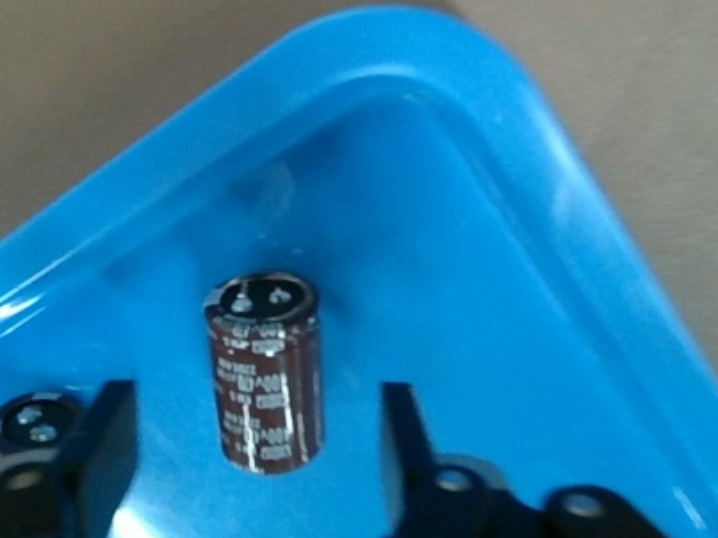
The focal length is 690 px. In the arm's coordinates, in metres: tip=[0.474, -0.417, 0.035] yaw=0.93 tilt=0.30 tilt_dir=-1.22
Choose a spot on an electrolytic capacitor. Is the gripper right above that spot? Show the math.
Electrolytic capacitor: at (264, 373)
Where the gripper would land: (256, 439)
Error right in the picture ≈ 0.005 m
Error up in the picture ≈ 0.024 m
Picture right, in the arm's axes = (cos(yaw), sin(yaw)) = (cos(0.93), sin(0.93)) = (0.598, 0.802)
Picture up, in the arm's axes = (-sin(yaw), cos(yaw)) = (-0.802, 0.598)
Move = error right · picture right + error up · picture up = 0.005 · (0.598, 0.802) + 0.024 · (-0.802, 0.598) = (-0.016, 0.018) m
Goal = tip + move = (0.474, -0.417) + (-0.016, 0.018) = (0.458, -0.399) m
Length of the move = √((-0.016)² + 0.018²) = 0.024 m
Lined up (within 0.02 m)? 0.024 ≥ 0.02, so no
